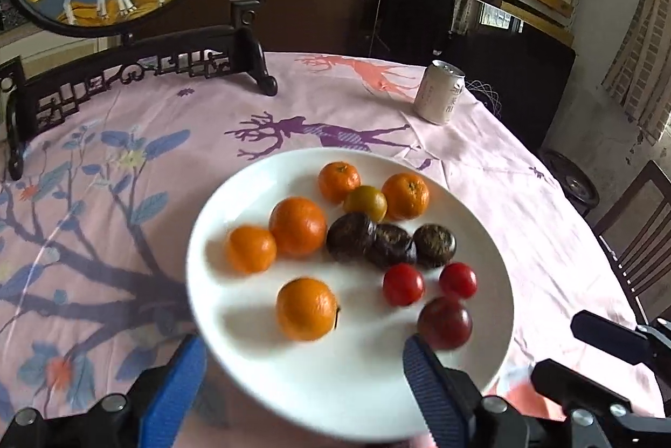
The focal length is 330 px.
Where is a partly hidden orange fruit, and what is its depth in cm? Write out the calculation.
Position in the image: (307, 308)
Opposite edges: (307, 277), (307, 340)
Apparent size = 340 - 277 = 63 px
Physical size ≈ 3.9 cm
Depth = focal length × physical size / apparent size = 330 × 3.9 / 63 = 20.4 cm
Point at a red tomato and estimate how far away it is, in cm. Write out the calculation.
Position in the image: (403, 281)
Opposite edges: (399, 264), (406, 305)
Apparent size = √((406 - 399)² + (305 - 264)²) = 42 px
Physical size ≈ 3.0 cm
Depth = focal length × physical size / apparent size = 330 × 3.0 / 42 = 23.6 cm
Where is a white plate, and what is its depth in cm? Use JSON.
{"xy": [343, 386], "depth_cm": 19.9}
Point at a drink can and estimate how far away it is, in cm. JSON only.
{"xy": [442, 84], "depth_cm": 40.1}
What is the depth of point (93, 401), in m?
0.17
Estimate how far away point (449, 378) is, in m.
0.09
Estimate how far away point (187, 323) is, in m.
0.22
